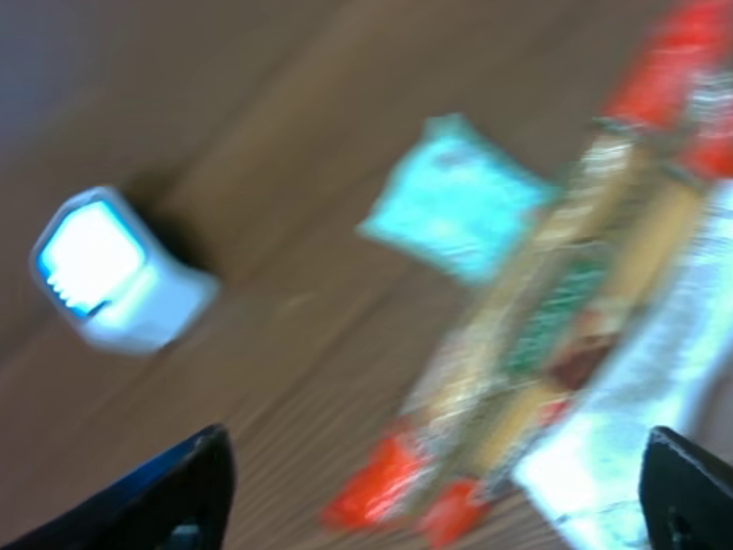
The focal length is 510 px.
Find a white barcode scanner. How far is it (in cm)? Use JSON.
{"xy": [122, 290], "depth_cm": 42.0}
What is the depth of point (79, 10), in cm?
37.0
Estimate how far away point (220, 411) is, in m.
0.426
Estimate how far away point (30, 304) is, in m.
0.590
